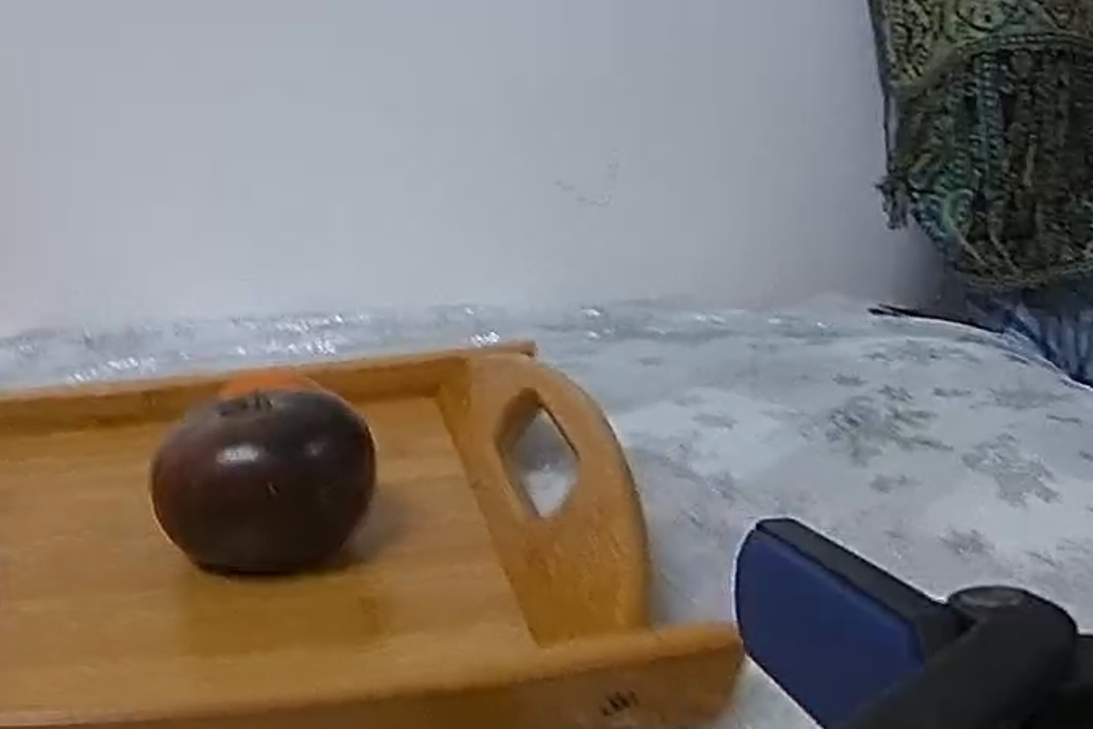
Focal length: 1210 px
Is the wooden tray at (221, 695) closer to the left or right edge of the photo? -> left
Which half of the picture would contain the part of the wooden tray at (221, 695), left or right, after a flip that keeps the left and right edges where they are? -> left
